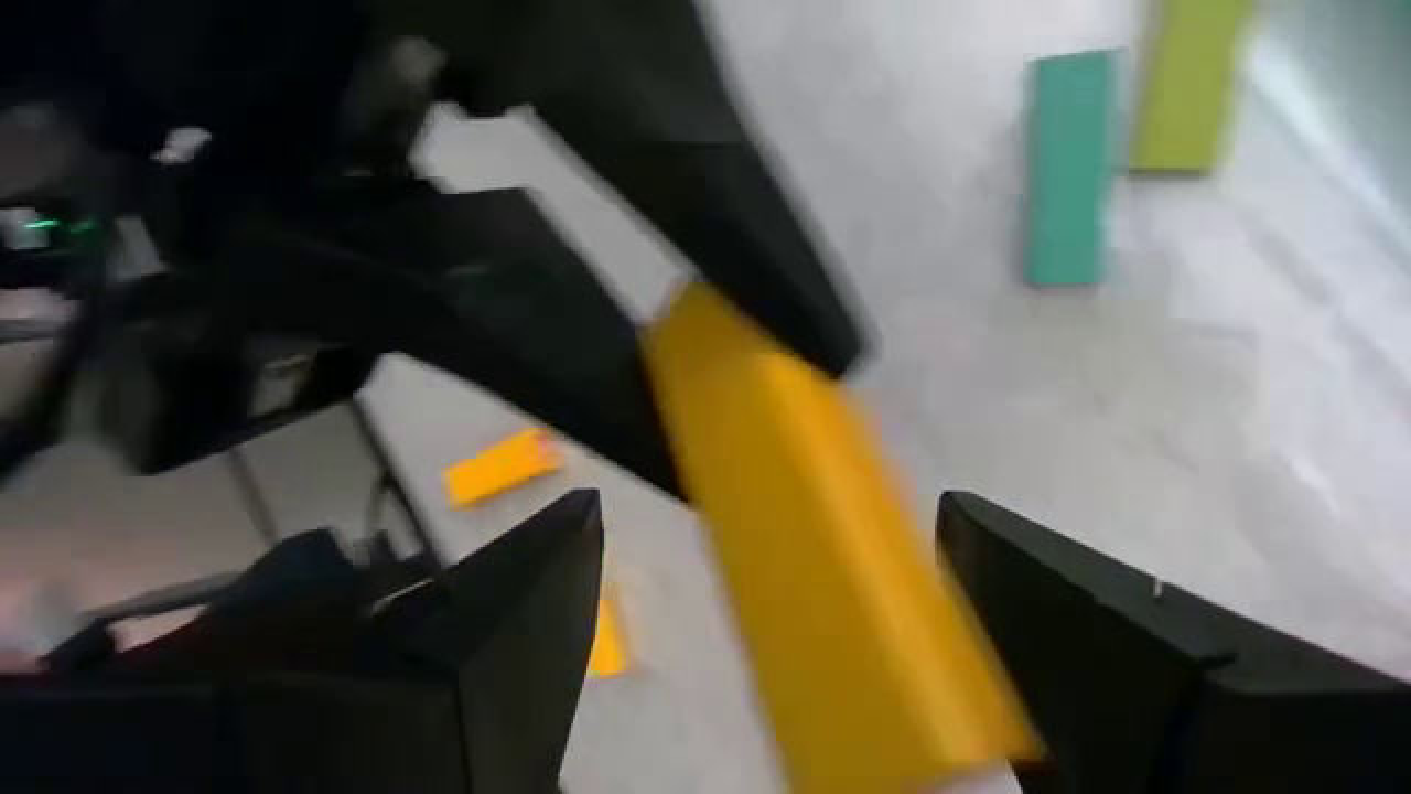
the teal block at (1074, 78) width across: 2.6 cm
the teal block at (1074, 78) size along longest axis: 7.5 cm
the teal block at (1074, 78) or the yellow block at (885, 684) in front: the yellow block
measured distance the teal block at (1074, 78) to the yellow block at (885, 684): 23.6 cm
